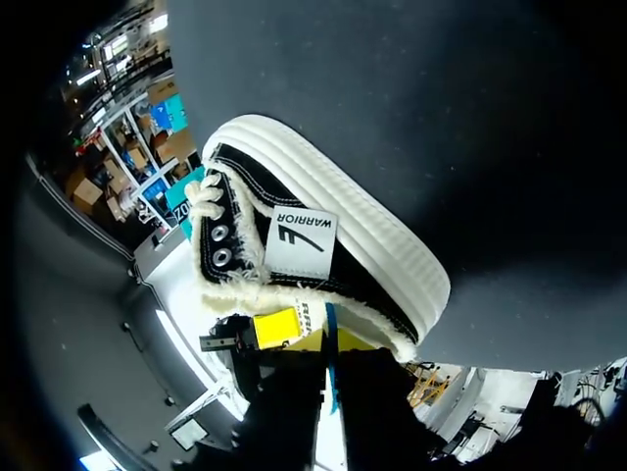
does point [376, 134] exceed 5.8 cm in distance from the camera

yes

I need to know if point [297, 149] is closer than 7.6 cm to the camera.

no

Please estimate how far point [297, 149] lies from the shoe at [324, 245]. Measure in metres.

0.070

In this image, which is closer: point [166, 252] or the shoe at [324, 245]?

shoe at [324, 245]

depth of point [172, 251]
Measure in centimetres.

297.5

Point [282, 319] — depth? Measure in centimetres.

14.2

